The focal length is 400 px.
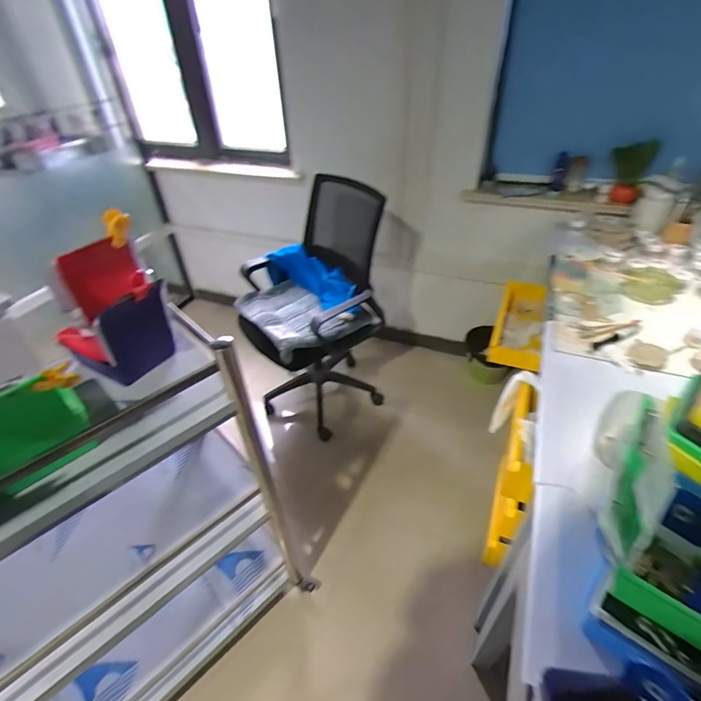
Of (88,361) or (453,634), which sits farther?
(453,634)

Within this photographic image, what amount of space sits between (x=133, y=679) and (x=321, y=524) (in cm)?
68.8

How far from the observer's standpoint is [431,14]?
1.41 m

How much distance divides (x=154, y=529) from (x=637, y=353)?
125.8cm

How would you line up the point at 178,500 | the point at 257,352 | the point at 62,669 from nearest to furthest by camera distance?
the point at 62,669 → the point at 178,500 → the point at 257,352

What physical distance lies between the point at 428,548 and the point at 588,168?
1.54 meters

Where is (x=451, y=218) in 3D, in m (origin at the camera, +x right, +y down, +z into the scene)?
(0.446, -0.580, 1.774)

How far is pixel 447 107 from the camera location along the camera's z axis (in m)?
1.56

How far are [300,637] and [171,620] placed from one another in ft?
1.30

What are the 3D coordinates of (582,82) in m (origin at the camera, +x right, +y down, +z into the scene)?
(0.828, -0.956, 1.437)

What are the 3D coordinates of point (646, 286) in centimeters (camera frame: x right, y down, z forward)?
(82.3, -17.9, 112.2)

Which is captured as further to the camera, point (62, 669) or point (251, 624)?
point (251, 624)

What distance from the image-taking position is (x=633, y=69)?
1.35 metres

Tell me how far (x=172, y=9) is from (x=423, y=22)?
3.656 feet

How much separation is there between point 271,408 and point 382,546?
85.8cm

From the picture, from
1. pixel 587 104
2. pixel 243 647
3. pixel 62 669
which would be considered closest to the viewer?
pixel 62 669

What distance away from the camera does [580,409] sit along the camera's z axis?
88.1 centimetres

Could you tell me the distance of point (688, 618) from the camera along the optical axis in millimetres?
411

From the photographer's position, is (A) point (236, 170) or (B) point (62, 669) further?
(A) point (236, 170)

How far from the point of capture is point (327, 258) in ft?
5.98

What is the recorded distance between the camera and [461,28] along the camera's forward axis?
1416 millimetres

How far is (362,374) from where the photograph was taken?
7.081ft

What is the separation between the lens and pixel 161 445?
2.319 ft
